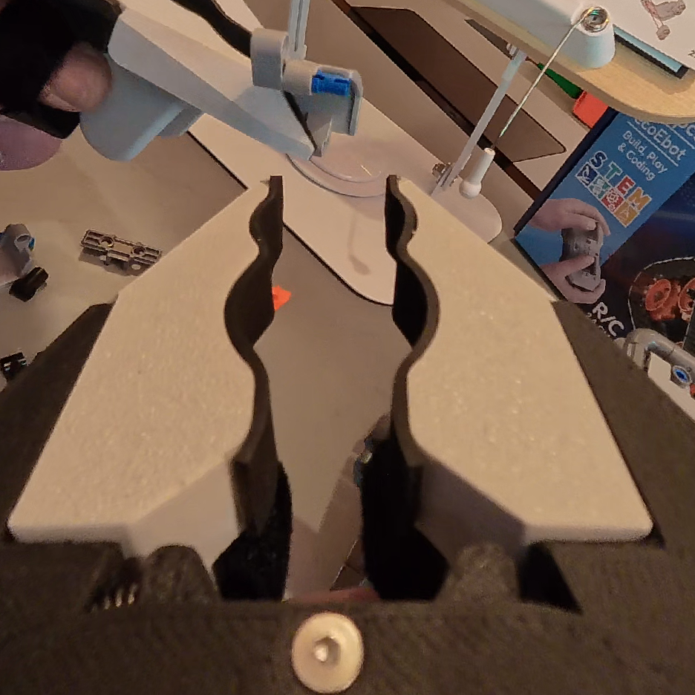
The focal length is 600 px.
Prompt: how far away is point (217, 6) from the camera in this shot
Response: 172 mm.

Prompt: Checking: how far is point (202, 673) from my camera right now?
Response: 54 mm.

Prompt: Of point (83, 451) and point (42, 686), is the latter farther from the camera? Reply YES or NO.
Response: NO.

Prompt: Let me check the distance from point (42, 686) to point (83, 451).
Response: 26 mm.

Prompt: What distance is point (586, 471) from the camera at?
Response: 73 mm.

